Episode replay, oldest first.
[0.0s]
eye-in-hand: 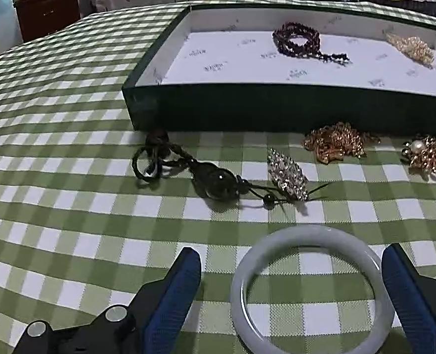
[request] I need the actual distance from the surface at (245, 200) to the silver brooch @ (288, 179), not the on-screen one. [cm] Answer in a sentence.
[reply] Measured point to point, the surface at (245, 200) and the silver brooch @ (288, 179) are 2.6 centimeters apart.
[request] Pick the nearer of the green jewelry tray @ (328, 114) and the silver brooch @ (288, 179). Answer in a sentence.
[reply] Looking at the green jewelry tray @ (328, 114) and the silver brooch @ (288, 179), what sits nearer the lens is the silver brooch.
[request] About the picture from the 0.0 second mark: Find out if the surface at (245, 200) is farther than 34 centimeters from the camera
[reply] no
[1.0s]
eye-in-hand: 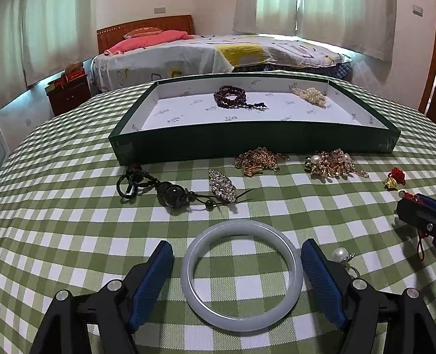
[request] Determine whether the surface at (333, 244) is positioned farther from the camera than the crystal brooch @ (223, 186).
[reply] no
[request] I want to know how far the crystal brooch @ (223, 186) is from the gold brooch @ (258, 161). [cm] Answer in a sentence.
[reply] In the real scene, the crystal brooch @ (223, 186) and the gold brooch @ (258, 161) are separated by 4.4 centimeters, point to point.
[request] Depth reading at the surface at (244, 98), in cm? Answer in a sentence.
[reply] The distance between the lens and the surface at (244, 98) is 30.1 centimeters.
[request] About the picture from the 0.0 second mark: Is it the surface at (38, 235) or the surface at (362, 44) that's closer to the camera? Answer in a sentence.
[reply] Of the surface at (38, 235) and the surface at (362, 44), the lower depth value goes to the surface at (38, 235).
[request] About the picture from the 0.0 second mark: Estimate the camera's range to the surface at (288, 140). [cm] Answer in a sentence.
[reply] The camera is separated from the surface at (288, 140) by 19.2 centimeters.
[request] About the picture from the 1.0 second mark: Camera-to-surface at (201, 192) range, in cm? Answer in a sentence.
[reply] The camera sees the surface at (201, 192) at a depth of 16.2 centimeters.
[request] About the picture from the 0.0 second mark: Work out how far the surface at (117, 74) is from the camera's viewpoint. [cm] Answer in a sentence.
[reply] The range from the camera to the surface at (117, 74) is 28.5 centimeters.
